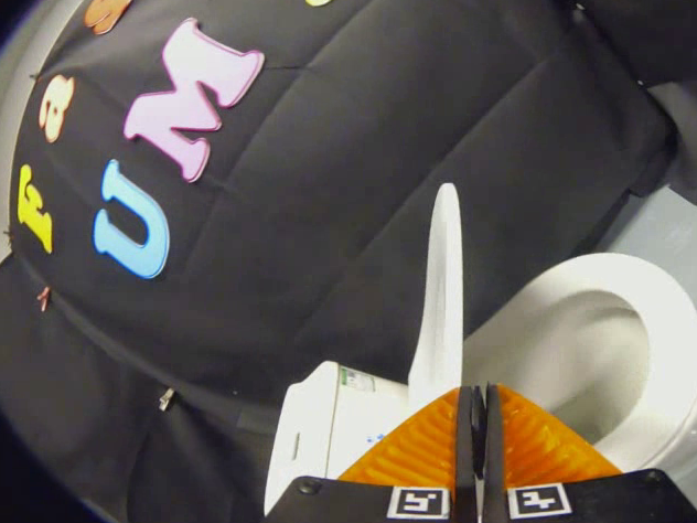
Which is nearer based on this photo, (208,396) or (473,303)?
(473,303)

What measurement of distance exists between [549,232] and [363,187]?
436mm

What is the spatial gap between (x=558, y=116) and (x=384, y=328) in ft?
2.357

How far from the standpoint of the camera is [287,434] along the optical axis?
21.53 inches

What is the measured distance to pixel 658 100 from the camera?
1.614 feet

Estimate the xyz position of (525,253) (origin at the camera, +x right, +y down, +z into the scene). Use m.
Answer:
(0.403, -0.020, 0.757)

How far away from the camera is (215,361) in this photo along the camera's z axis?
3.618ft

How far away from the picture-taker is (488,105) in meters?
0.603

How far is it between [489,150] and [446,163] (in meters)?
0.093

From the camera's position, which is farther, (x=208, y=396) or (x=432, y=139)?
(x=208, y=396)

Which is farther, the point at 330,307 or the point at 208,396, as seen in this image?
the point at 208,396

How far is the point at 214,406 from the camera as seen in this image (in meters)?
1.184

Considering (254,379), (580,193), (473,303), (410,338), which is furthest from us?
(254,379)

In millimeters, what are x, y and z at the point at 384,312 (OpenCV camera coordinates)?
(86, 147, 903)

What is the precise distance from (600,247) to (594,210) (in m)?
0.180

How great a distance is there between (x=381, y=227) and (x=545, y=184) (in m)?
0.373

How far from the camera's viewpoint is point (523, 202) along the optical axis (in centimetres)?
69.4

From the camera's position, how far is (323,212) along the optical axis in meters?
0.778

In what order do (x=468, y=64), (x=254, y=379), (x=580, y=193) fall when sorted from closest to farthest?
(x=468, y=64) < (x=580, y=193) < (x=254, y=379)

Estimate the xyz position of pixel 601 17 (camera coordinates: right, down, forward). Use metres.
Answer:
(0.426, -0.559, 0.412)

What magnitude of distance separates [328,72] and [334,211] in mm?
330

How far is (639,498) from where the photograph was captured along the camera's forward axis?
0.043 meters

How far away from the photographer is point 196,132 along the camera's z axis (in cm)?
73.2
